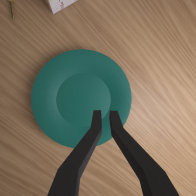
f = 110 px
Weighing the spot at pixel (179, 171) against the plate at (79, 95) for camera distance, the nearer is the plate at (79, 95).
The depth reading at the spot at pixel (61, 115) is 24 cm.
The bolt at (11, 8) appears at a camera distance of 20 cm.
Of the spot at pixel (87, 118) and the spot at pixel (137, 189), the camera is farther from the spot at pixel (137, 189).
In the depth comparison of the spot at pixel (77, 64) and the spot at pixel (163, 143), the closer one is the spot at pixel (77, 64).
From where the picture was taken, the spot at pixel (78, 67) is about 23 cm away.
